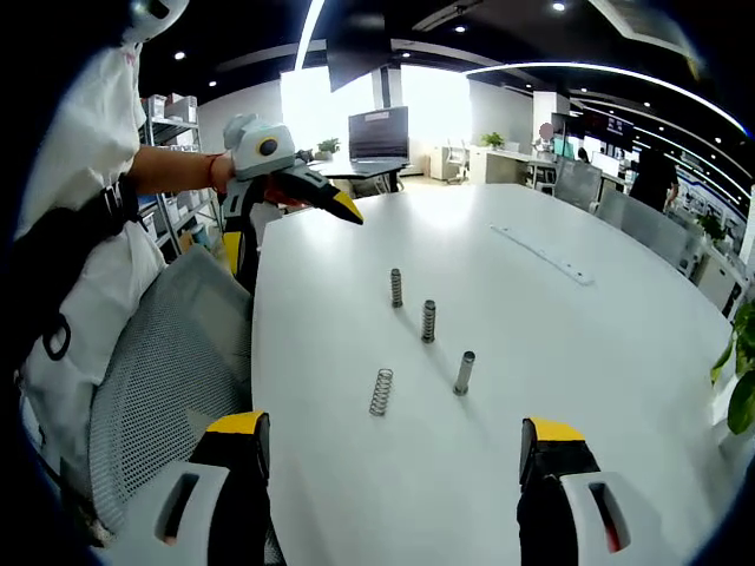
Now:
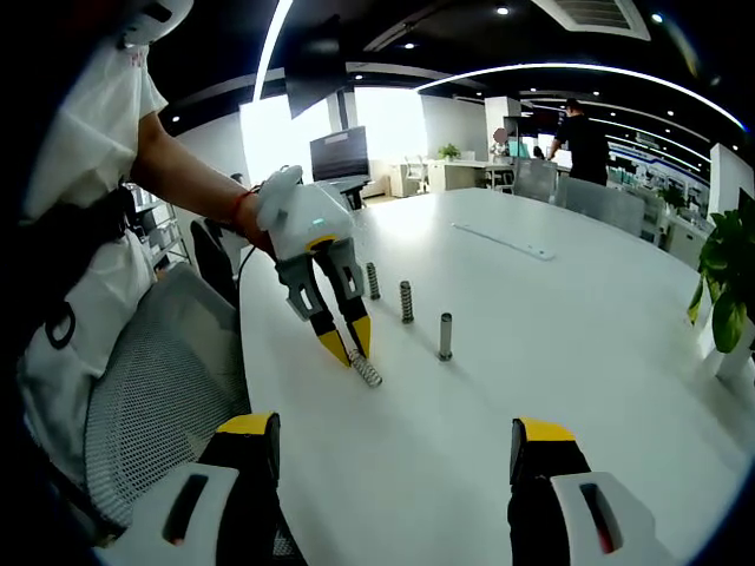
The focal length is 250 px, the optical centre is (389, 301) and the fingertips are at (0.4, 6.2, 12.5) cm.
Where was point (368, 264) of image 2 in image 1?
[393, 270]
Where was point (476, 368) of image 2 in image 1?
[490, 403]
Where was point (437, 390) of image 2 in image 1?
[448, 424]
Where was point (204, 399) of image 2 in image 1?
[212, 389]
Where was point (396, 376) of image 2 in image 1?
[408, 402]
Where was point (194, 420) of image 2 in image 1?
[200, 412]
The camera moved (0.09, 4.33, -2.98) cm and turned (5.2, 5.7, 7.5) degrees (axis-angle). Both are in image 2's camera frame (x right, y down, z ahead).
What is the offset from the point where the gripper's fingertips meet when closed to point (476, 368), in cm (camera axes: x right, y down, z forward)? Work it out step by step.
Same point in image 1: (490, 403)
Lens distortion: too large to triangulate
Depth ≈ 25.9 cm
Right of the camera ≈ 9.6 cm
Down from the camera ≈ 7.5 cm
From the fingertips = (right, down, depth) − fingertips = (9.6, 7.5, 25.9) − (0.4, 6.2, 12.5) = (9.2, 1.3, 13.4) cm
Between the fingers? no
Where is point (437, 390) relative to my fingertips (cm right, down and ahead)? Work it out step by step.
Same point in image 1: (448, 424)
Lens distortion: too large to triangulate
Depth ≈ 24.1 cm
Right of the camera ≈ 4.9 cm
Down from the camera ≈ 9.2 cm
From the fingertips = (right, down, depth) − fingertips = (4.9, 9.2, 24.1) − (0.4, 6.2, 12.5) = (4.5, 3.0, 11.6) cm
Between the fingers? no
